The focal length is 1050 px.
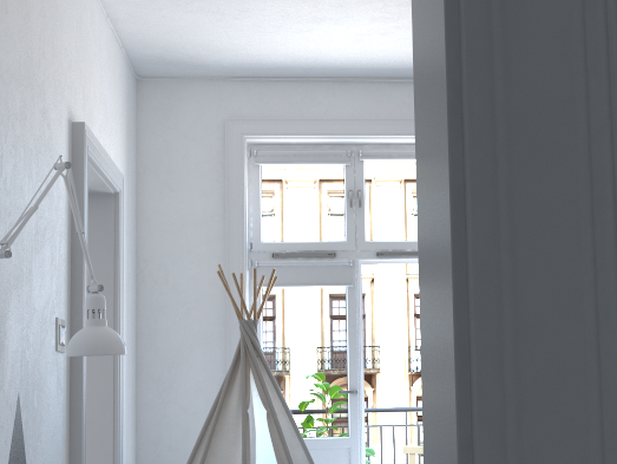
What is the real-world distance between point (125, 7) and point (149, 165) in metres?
1.15

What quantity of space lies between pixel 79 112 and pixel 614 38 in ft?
13.5

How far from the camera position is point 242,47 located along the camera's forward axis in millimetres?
5761

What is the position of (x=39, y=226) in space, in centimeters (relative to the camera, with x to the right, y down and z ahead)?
(-96, -2, 386)

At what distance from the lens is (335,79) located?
20.4 feet

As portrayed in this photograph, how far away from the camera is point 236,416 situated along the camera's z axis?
16.9 ft

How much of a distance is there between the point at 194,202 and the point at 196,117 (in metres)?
0.50

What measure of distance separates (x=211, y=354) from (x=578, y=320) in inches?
212

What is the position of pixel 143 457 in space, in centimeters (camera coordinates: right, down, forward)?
(-92, 126, 584)

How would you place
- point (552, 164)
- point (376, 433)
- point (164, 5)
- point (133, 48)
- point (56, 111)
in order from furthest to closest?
1. point (376, 433)
2. point (133, 48)
3. point (164, 5)
4. point (56, 111)
5. point (552, 164)

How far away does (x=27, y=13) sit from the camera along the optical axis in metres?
3.80

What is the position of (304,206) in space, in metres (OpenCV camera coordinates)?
(-0.02, -0.15, 6.24)

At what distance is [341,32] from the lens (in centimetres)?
553

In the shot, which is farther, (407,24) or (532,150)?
(407,24)

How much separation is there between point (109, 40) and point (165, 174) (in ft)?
3.25

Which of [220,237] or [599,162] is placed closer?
[599,162]

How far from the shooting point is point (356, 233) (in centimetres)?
620

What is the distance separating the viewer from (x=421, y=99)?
845 mm

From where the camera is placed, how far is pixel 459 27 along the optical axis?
2.30 feet

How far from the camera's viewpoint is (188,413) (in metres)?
5.88

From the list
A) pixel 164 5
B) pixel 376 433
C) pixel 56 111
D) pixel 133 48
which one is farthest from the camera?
pixel 376 433

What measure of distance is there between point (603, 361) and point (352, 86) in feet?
18.6
